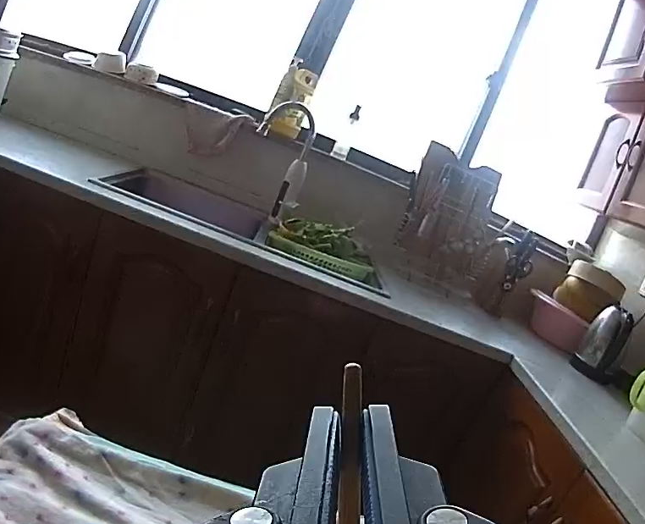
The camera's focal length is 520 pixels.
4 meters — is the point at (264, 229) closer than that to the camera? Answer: yes
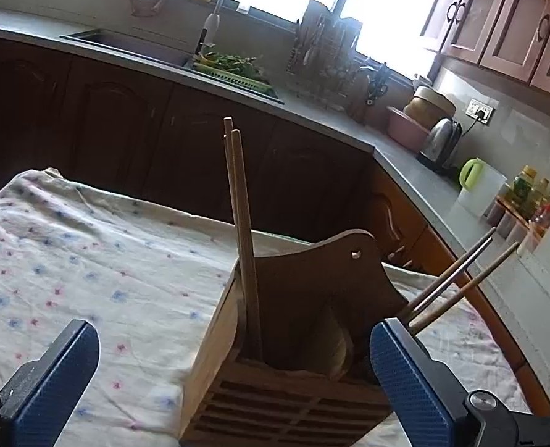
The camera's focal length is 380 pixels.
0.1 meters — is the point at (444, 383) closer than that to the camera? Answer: yes
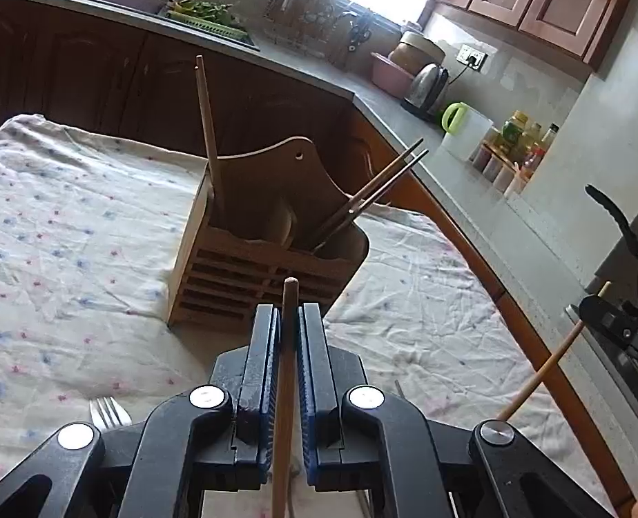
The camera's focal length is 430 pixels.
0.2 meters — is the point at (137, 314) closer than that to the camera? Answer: no
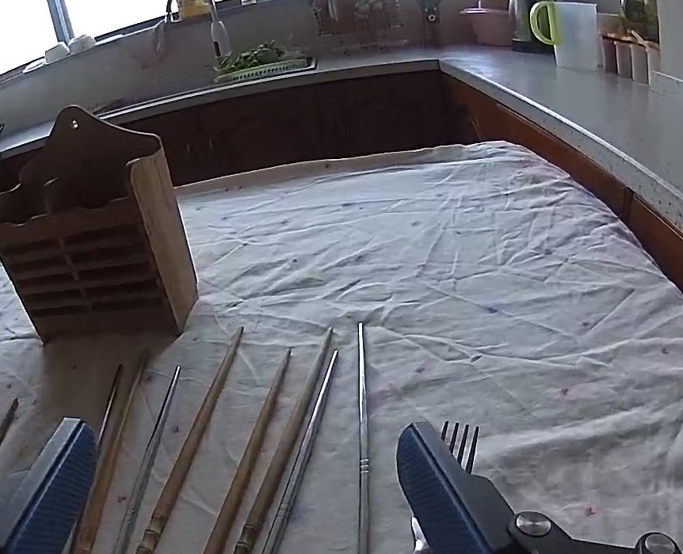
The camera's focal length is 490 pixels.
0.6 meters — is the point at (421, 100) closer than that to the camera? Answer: no
